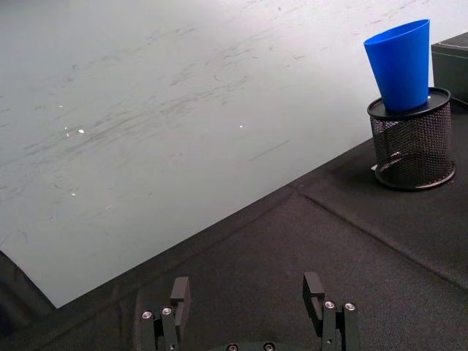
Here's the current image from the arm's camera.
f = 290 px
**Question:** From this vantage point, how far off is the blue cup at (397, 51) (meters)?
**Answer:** About 0.293 m from the camera.

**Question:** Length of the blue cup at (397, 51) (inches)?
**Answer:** around 3.6 in

